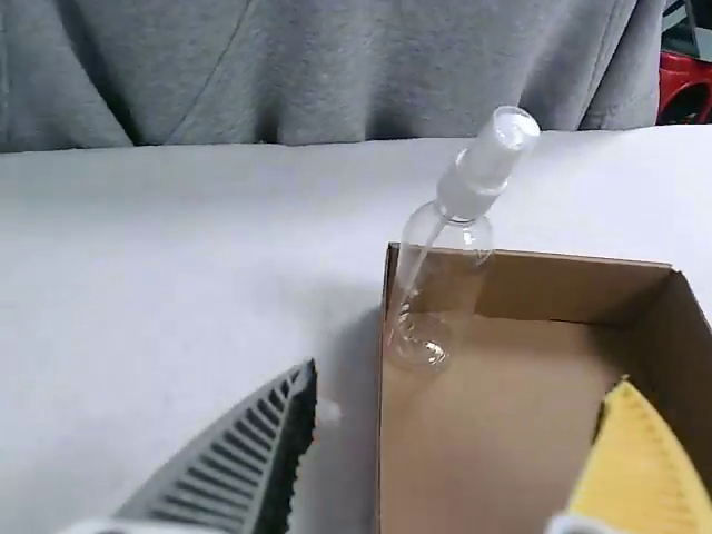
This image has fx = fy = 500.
- What's the distance from my viewpoint to the point at (436, 349)?
- 26.1 cm
- how far away is the point at (701, 277) from the point at (122, 208)
- 38.8 cm
- Check if the point at (183, 353) is closer to camera than the point at (362, 31). True or false?
- true
- Is the point at (122, 208) set back farther from the camera than the point at (478, 492)? True or false?
- true
